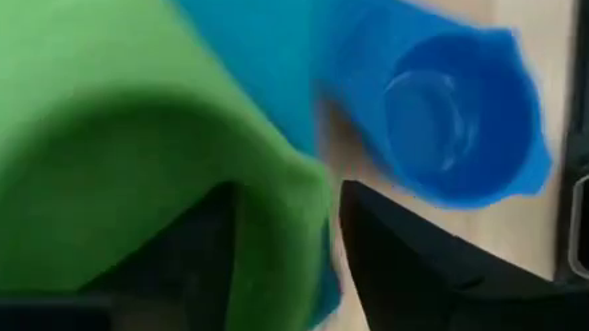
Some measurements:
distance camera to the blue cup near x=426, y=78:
16 centimeters
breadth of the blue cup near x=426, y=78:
6 centimeters
